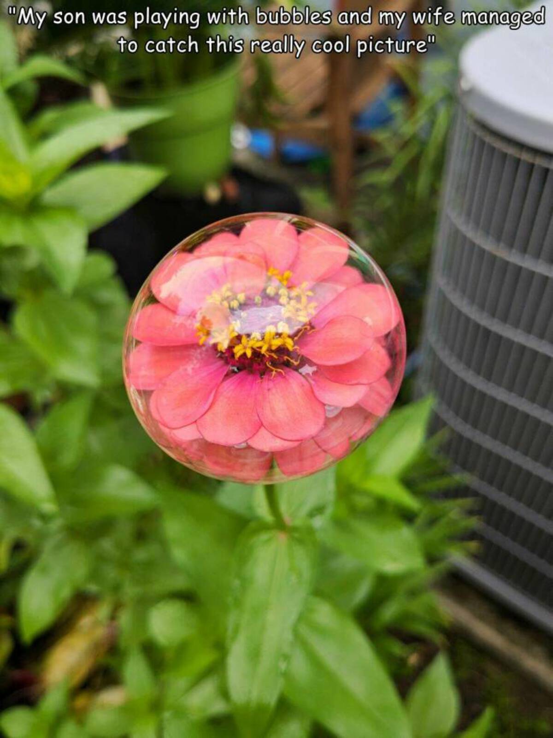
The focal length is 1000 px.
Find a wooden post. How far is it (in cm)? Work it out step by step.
Pixel: (341, 131)
Opposite edges: (339, 54), (345, 223)
Apparent size = √((345 - 339)² + (223 - 54)²) = 169 px
Real size ≈ 23.8 cm
Distance from the camera = focal length × real size / apparent size = 1000 × 23.8 / 169 = 140.8 cm
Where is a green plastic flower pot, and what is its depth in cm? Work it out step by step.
Pixel: (189, 131)
Opposite edges: (162, 188), (233, 61)
Apparent size = √((233 - 162)² + (188 - 61)²) = 145 px
Real size ≈ 17.2 cm
Distance from the camera = focal length × real size / apparent size = 1000 × 17.2 / 145 = 118.6 cm
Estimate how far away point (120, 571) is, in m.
0.91
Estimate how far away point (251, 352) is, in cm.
56.7
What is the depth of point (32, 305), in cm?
80.6
